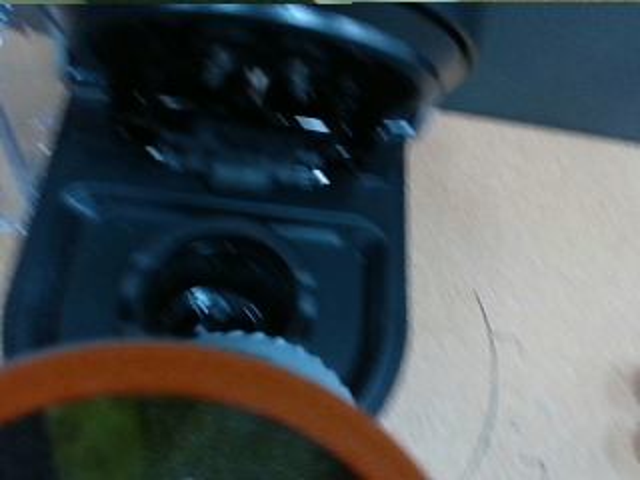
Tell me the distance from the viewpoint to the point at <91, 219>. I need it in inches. ~7.6 in.
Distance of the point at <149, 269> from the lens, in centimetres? ~18.7 cm.
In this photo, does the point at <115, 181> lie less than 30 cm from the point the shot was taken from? Yes.
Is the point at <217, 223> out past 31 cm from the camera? No.
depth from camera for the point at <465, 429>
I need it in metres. ~0.463 m.
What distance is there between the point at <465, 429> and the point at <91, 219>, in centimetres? ~35.5 cm.
